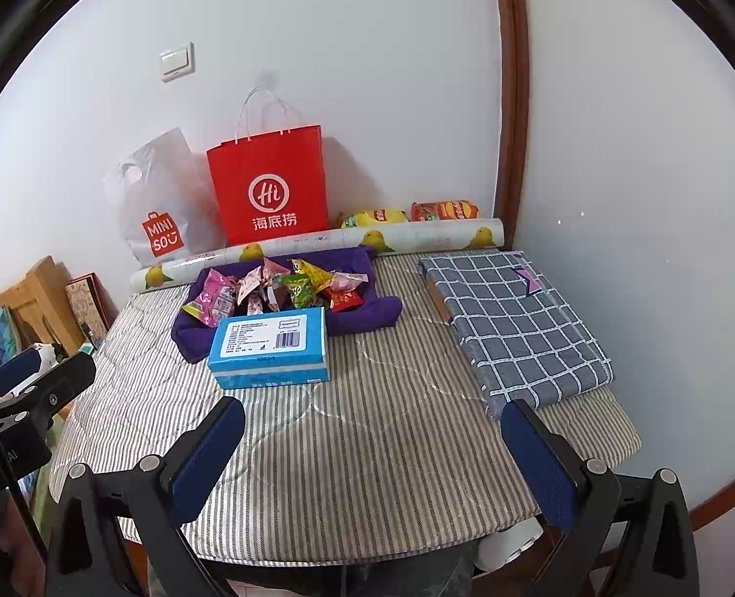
line length the striped mattress @ (368, 469) to point (434, 210): 59.0 cm.
line length point (578, 173) to point (258, 269): 65.5 cm.
line length point (415, 151) to point (394, 300): 43.2 cm.
line length point (587, 199) to point (193, 348): 76.1 cm.
